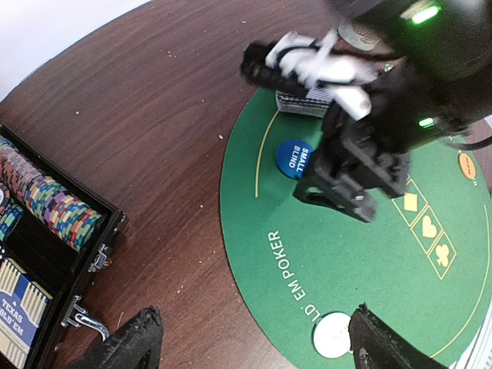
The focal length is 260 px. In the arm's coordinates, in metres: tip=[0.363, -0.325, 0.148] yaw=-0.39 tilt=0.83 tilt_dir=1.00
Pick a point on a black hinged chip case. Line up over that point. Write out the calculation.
Black hinged chip case: pixel (51, 273)
Where the gripper would land: (228, 305)
Error right in the image ~ -0.170 m
Error up in the image ~ 0.011 m
Image right, in the arm's axes = (cos(yaw), sin(yaw)) = (cos(-0.39), sin(-0.39)) = (0.925, -0.380)
Image up, in the arm's axes = (-sin(yaw), cos(yaw)) = (0.380, 0.925)
Move = error right * image right + error up * image up = -0.170 * (0.925, -0.380) + 0.011 * (0.380, 0.925) = (-0.153, 0.075) m
Goal = tip + move = (0.363, -0.325) + (-0.153, 0.075) = (0.210, -0.250) m
Length of the move = sqrt((-0.153)**2 + 0.075**2) = 0.170 m
Lined up already (within 0.02 m)? 0.170 >= 0.02, so no
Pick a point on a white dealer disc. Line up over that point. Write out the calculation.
White dealer disc: pixel (330, 337)
Where the gripper would land: (228, 305)
Error right in the image ~ 0.100 m
Error up in the image ~ -0.038 m
Image right, in the arm's axes = (cos(yaw), sin(yaw)) = (cos(-0.39), sin(-0.39)) = (0.925, -0.380)
Image up, in the arm's axes = (-sin(yaw), cos(yaw)) = (0.380, 0.925)
Move = error right * image right + error up * image up = 0.100 * (0.925, -0.380) + (-0.038) * (0.380, 0.925) = (0.078, -0.073) m
Goal = tip + move = (0.363, -0.325) + (0.078, -0.073) = (0.441, -0.398) m
Length of the move = sqrt(0.078**2 + (-0.073)**2) = 0.107 m
Lined up already (within 0.02 m)? 0.107 >= 0.02, so no
